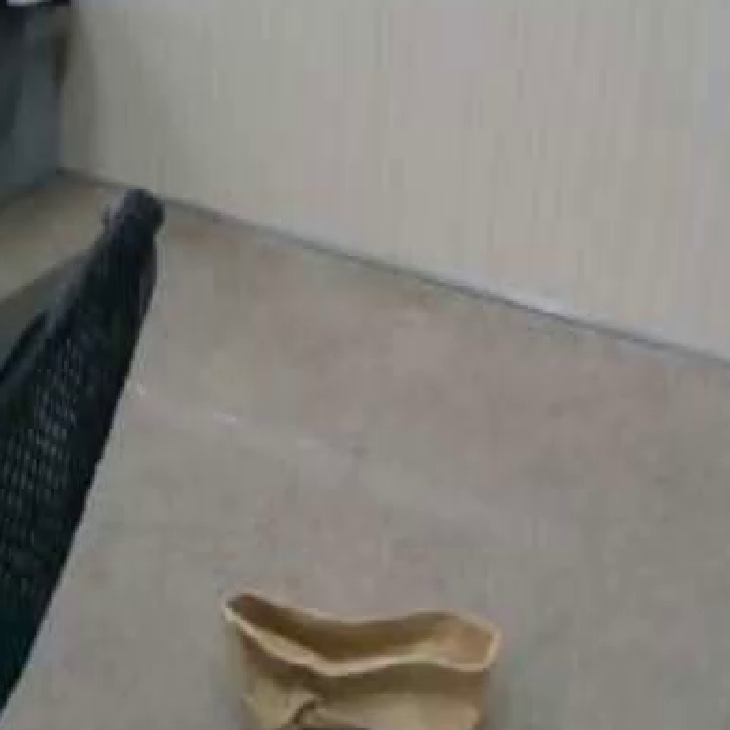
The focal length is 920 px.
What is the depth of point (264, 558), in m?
0.822
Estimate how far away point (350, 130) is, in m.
1.339
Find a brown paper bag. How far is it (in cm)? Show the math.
Location: (405, 678)
Opposite edges: (236, 664), (486, 688)
Span in pixels = √((486 − 236)² + (688 − 664)²) = 251 px
True span ≈ 18.1 cm
Distance from the camera = focal length × true span ÷ span in pixels = 920 × 18.1 ÷ 251 = 66.3 cm
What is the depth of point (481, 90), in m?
1.288
